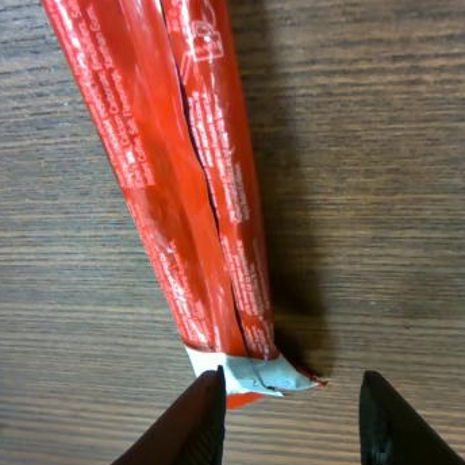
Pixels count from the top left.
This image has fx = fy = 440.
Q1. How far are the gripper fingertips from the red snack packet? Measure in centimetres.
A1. 7.4 cm

